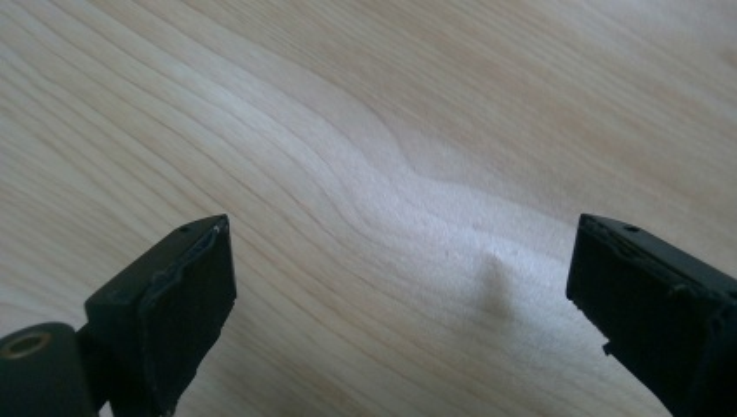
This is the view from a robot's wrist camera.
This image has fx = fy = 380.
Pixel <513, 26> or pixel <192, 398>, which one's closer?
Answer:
Pixel <192, 398>.
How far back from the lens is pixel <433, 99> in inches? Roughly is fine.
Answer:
About 6 inches.
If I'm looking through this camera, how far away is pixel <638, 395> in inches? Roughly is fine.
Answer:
About 5 inches.
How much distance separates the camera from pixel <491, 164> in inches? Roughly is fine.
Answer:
About 5 inches.
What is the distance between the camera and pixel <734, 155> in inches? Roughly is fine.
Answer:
About 5 inches.
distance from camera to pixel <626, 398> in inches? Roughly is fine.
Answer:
About 5 inches.
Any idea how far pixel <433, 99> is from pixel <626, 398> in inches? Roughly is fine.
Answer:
About 5 inches.
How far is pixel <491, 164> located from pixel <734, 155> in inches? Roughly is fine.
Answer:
About 3 inches.
